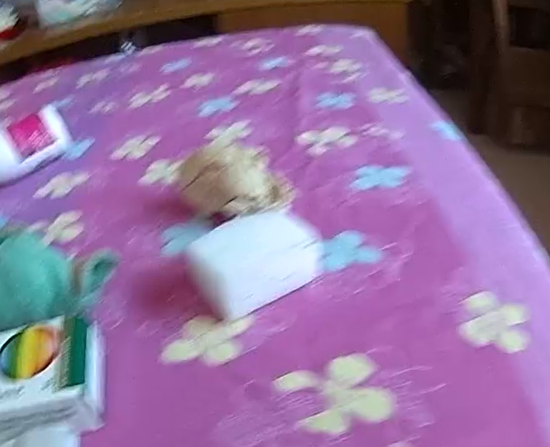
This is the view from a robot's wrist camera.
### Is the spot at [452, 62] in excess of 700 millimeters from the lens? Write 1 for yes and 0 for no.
1

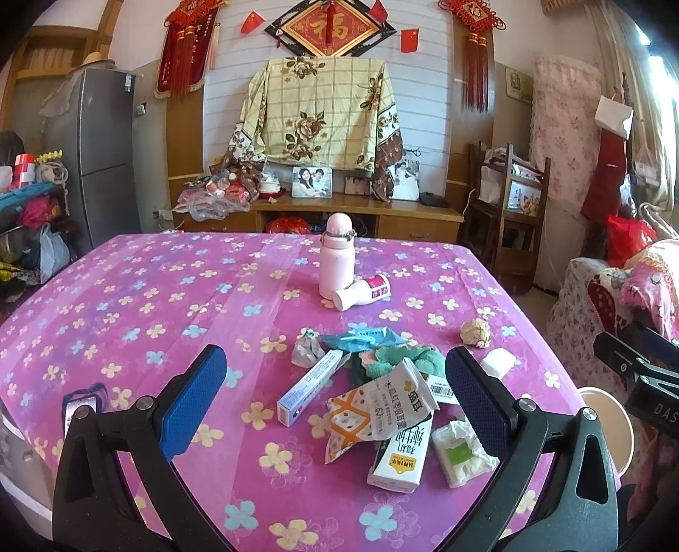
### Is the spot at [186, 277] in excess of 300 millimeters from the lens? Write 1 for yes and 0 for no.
1

